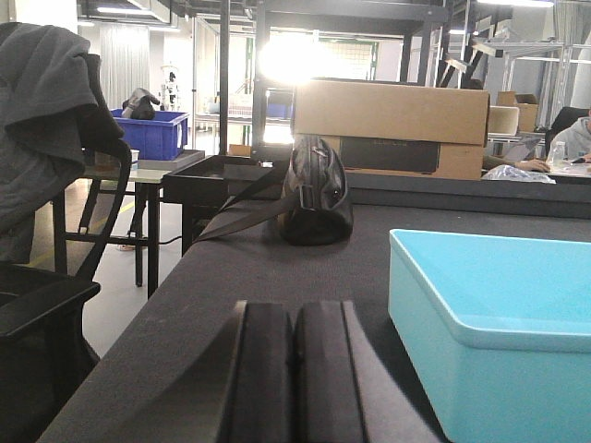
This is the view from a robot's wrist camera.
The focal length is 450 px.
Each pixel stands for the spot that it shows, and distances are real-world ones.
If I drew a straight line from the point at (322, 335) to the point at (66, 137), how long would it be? Roughly 114.0 cm
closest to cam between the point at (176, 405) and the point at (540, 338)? The point at (176, 405)
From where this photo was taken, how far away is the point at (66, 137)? Roughly 108.7 cm
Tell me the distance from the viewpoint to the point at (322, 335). Roughly 9.2 cm
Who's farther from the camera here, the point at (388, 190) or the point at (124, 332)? The point at (388, 190)
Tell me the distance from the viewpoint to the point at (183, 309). Roughly 50.8 cm
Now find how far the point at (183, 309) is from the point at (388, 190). Roughly 69.4 cm
